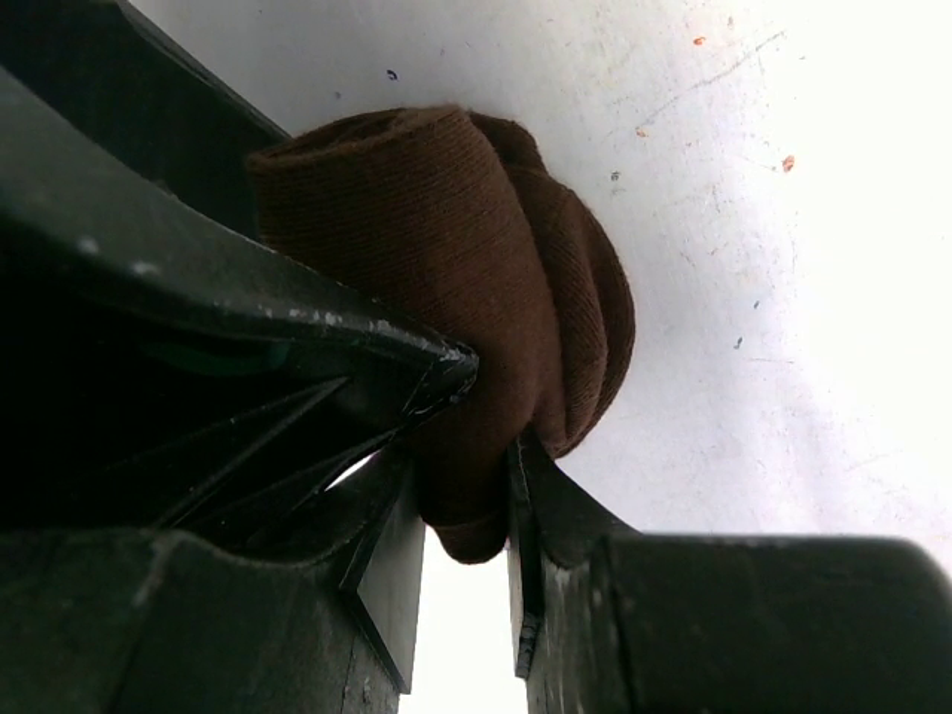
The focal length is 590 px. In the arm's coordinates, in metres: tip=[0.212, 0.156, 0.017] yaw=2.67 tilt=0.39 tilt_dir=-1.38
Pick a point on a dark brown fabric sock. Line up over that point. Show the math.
Dark brown fabric sock: pixel (432, 208)
Going straight down, the gripper lands at: (478, 401)
Gap right in the picture ~ 0.004 m
Gap up in the picture ~ 0.066 m
Picture right, in the arm's axes = (cos(yaw), sin(yaw)) = (cos(2.67), sin(2.67)) = (-0.891, 0.454)
Picture up, in the arm's axes = (-sin(yaw), cos(yaw)) = (-0.454, -0.891)
Move = gap right * picture right + gap up * picture up = 0.004 * (-0.891, 0.454) + 0.066 * (-0.454, -0.891) = (-0.034, -0.057) m
New position = tip + move = (0.212, 0.156) + (-0.034, -0.057) = (0.178, 0.099) m
Length of the move = sqrt((-0.034)**2 + (-0.057)**2) = 0.066 m
Lined up before the move (within 0.02 m)? 0.066 >= 0.02, so no
